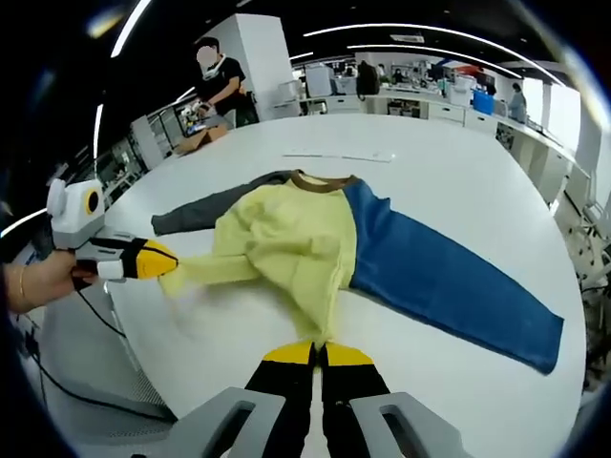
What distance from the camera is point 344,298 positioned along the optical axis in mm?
208

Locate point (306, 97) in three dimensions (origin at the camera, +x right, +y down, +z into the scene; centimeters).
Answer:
(-8.6, -180.7, 193.4)

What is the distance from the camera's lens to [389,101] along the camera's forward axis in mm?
3318

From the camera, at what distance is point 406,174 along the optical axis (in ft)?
1.196

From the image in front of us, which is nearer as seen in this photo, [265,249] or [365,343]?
[365,343]

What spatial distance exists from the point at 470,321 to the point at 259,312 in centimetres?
23.0

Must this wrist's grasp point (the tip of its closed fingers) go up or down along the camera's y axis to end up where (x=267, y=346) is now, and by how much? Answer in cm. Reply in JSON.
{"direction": "down", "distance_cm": 4.3}

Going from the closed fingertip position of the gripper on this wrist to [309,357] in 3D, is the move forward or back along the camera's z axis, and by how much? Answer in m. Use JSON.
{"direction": "back", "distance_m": 0.038}

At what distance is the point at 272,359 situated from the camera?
0.277 ft

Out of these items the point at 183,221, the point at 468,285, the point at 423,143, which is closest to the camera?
the point at 468,285

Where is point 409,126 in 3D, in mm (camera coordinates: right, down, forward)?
(372, -478, 624)

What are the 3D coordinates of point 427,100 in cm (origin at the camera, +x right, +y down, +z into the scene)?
(114.5, -149.8, 139.8)

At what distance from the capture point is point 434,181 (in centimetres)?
33.2

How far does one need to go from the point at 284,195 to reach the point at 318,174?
120mm

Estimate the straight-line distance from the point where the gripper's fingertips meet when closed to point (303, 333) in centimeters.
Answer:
7.0

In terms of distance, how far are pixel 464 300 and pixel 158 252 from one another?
0.337 m

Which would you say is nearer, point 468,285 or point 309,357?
point 309,357

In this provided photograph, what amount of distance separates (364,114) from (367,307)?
0.970m

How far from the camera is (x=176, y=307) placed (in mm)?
229

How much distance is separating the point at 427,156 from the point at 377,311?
43.0 cm

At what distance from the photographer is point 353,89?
1.679 m

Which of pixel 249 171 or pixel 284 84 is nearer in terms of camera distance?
pixel 249 171

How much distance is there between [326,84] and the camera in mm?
1732

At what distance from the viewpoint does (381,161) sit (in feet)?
1.365

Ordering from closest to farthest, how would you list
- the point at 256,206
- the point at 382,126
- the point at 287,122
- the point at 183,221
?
1. the point at 256,206
2. the point at 183,221
3. the point at 382,126
4. the point at 287,122

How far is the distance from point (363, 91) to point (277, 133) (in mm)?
1628

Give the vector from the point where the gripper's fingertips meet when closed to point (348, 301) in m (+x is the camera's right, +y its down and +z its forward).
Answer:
(0.025, 0.000, 0.077)
